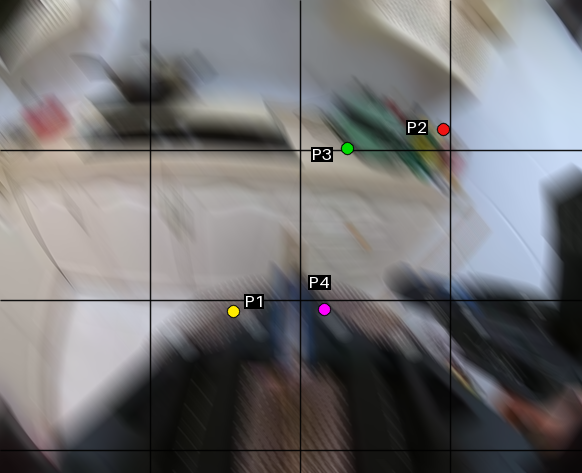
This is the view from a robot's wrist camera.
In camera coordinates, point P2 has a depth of ninety-three centimetres.
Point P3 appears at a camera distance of eighty-two centimetres.
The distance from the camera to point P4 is nine centimetres.
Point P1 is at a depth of thirty-seven centimetres.
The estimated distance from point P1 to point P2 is one hundred thirty centimetres.
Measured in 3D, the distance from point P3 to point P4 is eighty-five centimetres.
